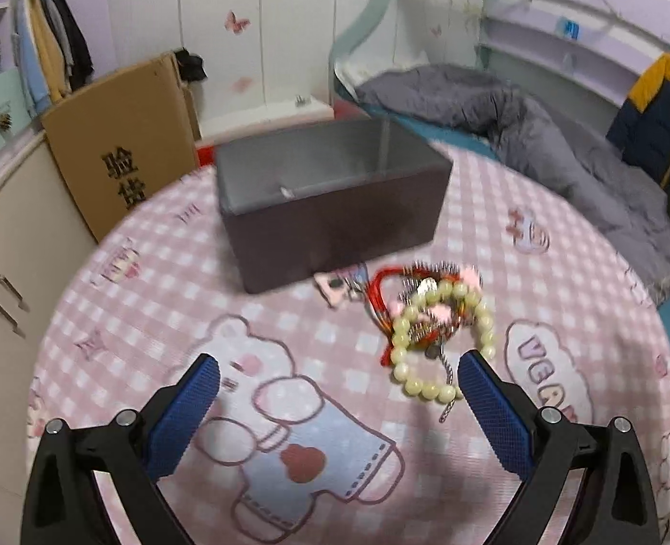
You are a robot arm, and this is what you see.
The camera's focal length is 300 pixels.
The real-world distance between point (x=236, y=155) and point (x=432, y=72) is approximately 150 centimeters.
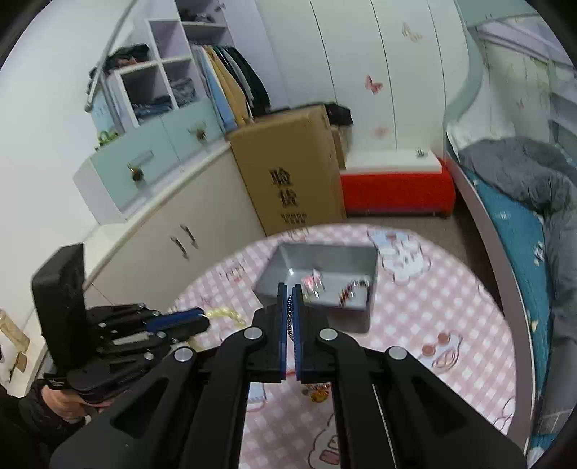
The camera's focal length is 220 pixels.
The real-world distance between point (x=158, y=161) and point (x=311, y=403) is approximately 96 centimeters.
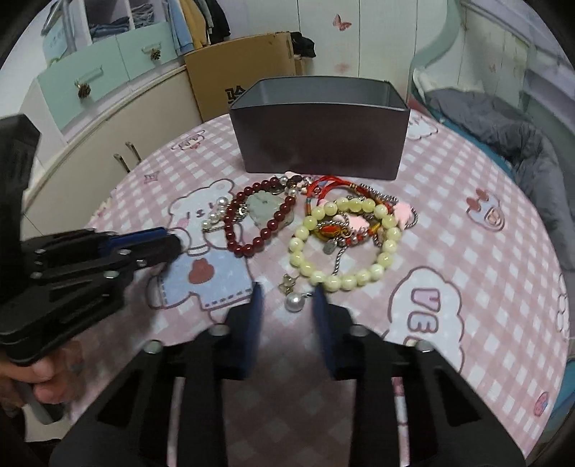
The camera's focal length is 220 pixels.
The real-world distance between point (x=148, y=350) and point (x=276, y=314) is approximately 8 centimeters.
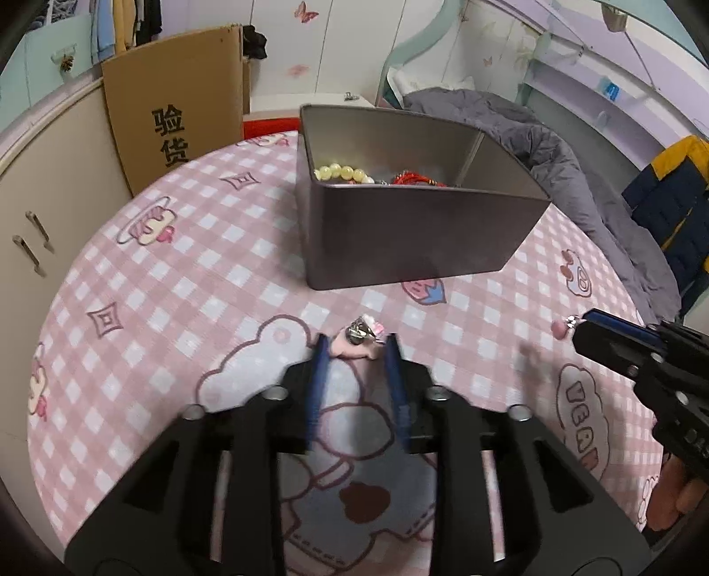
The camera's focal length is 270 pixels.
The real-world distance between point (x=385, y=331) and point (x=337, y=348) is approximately 3 centimeters.
